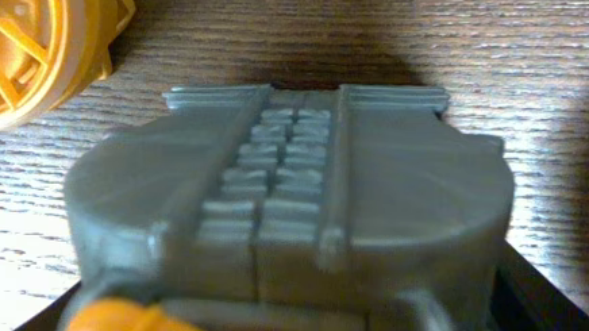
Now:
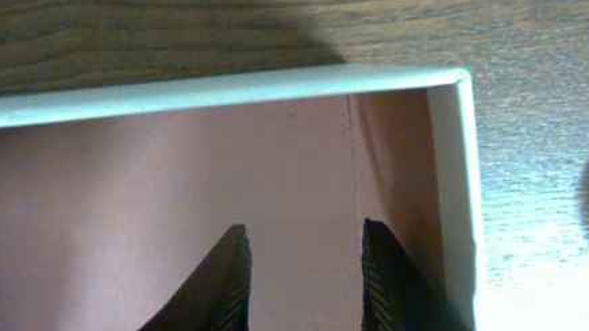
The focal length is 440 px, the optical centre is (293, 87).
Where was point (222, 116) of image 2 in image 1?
out of view
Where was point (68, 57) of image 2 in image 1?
out of view
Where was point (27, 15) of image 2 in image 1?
out of view
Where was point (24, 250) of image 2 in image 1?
out of view
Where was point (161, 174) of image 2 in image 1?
out of view
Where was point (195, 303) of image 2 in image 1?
on the gripper
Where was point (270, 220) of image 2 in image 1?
out of view
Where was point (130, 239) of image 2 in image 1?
out of view
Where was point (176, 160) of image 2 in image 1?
out of view
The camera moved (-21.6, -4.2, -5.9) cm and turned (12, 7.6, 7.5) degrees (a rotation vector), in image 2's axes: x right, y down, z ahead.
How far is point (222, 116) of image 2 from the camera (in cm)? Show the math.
Same point in image 1: out of view, so can't triangulate
Estimated depth ≈ 14.4 cm
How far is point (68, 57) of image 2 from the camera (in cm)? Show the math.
Same point in image 1: out of view, so can't triangulate
Estimated depth ≈ 14.4 cm
